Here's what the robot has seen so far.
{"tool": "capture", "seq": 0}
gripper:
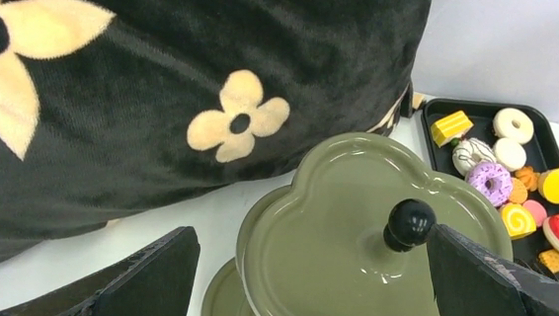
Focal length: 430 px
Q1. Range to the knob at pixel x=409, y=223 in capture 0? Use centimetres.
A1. about 24.8 centimetres

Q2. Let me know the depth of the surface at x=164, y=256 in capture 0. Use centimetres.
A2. about 11.8 centimetres

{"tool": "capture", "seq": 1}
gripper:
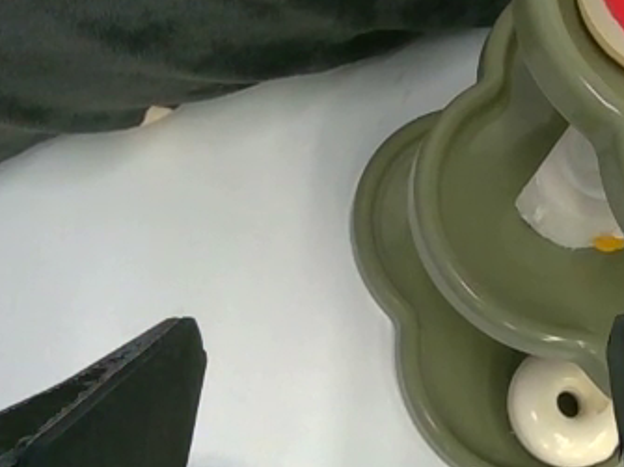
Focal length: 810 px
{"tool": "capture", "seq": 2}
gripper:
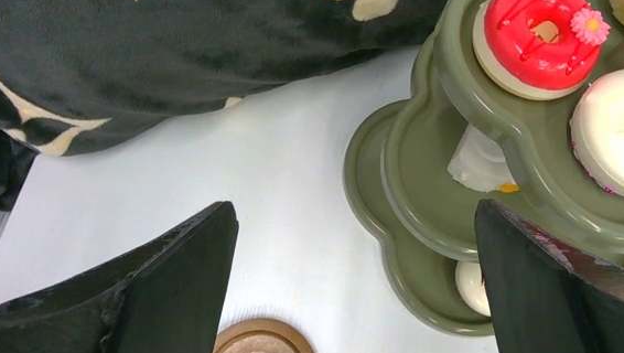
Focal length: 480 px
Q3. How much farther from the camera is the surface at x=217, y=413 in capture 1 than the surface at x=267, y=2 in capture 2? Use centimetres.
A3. 10.5 centimetres

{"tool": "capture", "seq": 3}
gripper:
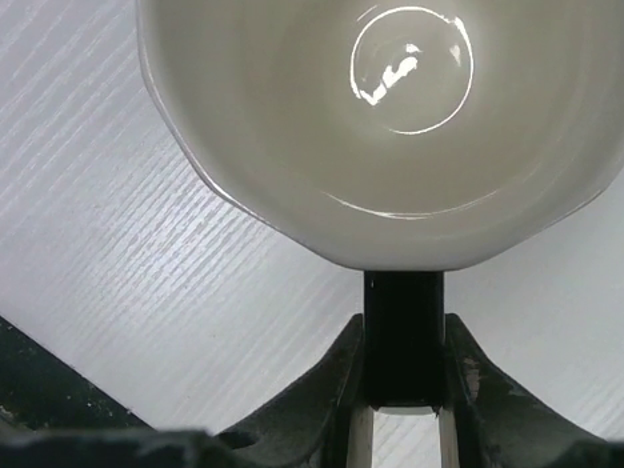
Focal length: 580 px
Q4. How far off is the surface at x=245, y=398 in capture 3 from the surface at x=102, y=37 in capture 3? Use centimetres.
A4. about 13.5 centimetres

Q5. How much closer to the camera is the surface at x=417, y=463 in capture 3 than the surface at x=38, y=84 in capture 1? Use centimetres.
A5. 18.8 centimetres

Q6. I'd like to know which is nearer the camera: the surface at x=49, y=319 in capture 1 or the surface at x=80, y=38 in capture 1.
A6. the surface at x=80, y=38 in capture 1

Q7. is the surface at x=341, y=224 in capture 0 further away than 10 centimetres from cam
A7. yes

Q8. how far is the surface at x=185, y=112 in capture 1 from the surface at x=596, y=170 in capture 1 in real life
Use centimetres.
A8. about 30.3 centimetres

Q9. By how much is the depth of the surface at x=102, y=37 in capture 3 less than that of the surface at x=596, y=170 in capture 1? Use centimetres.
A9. 9.1 centimetres

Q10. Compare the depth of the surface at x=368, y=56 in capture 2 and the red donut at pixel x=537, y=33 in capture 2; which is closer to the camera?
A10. the red donut at pixel x=537, y=33 in capture 2

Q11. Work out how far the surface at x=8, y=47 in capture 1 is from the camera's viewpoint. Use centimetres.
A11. about 38.0 centimetres

